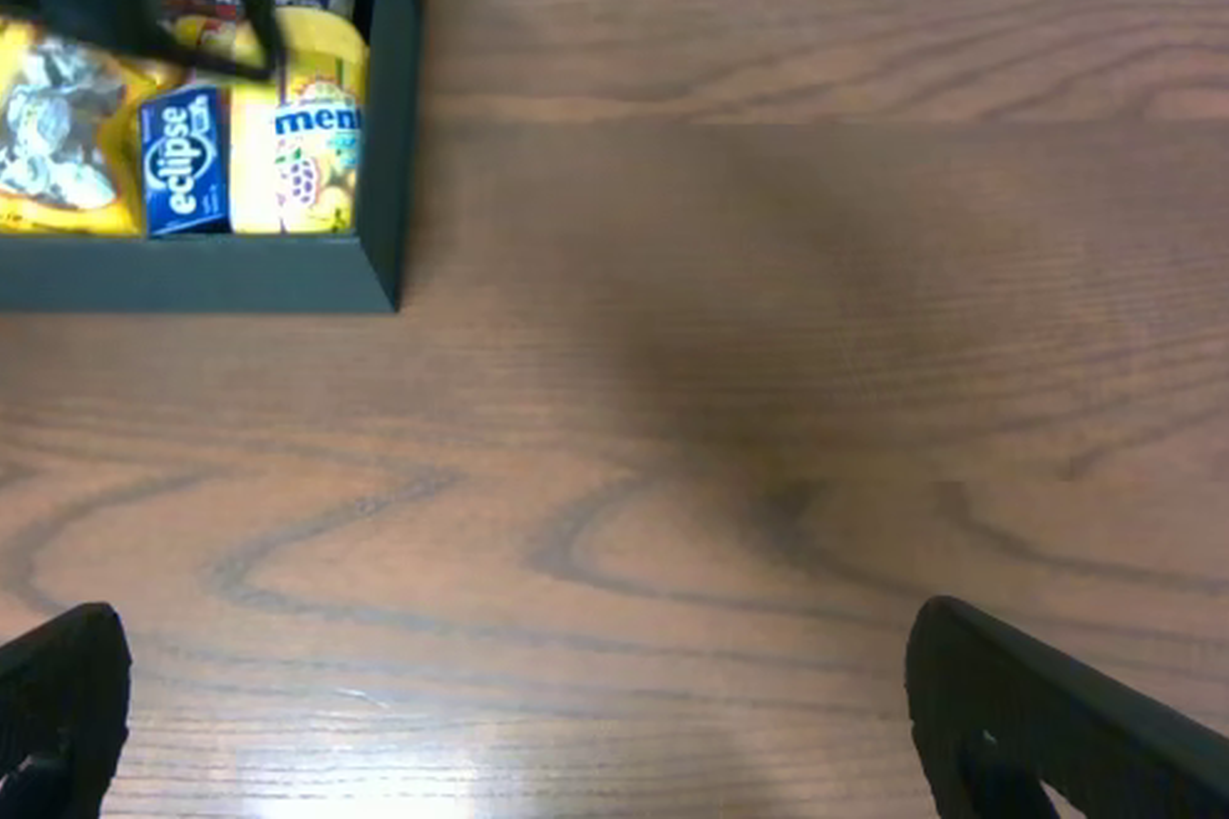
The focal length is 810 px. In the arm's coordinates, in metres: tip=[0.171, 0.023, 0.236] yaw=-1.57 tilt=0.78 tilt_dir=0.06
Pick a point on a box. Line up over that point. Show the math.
Box: at (58, 274)
Going straight down, the gripper lands at: (545, 663)
Gap right in the picture ≈ -0.207 m
Gap up in the picture ≈ 0.157 m
Picture right, in the arm's axes = (cos(yaw), sin(yaw)) = (cos(-1.57), sin(-1.57)) = (0.001, -1.000)
Picture up, in the arm's axes = (-sin(yaw), cos(yaw)) = (1.000, 0.001)
Move = gap right × picture right + gap up × picture up = -0.207 × (0.001, -1.000) + 0.157 × (1.000, 0.001) = (0.157, 0.207) m
Goal = tip + move = (0.171, 0.023) + (0.157, 0.207) = (0.328, 0.230) m
Distance to move = √(0.157² + 0.207²) = 0.260 m
Already lined up (within 0.02 m)? 0.260 ≥ 0.02, so no
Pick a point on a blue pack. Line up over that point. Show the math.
Blue pack: at (180, 115)
Going straight down, the gripper lands at: (545, 663)
Gap right in the picture ≈ -0.156 m
Gap up in the picture ≈ 0.226 m
Picture right, in the arm's axes = (cos(yaw), sin(yaw)) = (cos(-1.57), sin(-1.57)) = (0.001, -1.000)
Picture up, in the arm's axes = (-sin(yaw), cos(yaw)) = (1.000, 0.001)
Move = gap right × picture right + gap up × picture up = -0.156 × (0.001, -1.000) + 0.226 × (1.000, 0.001) = (0.226, 0.156) m
Goal = tip + move = (0.171, 0.023) + (0.226, 0.156) = (0.397, 0.179) m
Distance to move = √(0.226² + 0.156²) = 0.275 m
Already lined up (within 0.02 m)? 0.275 ≥ 0.02, so no
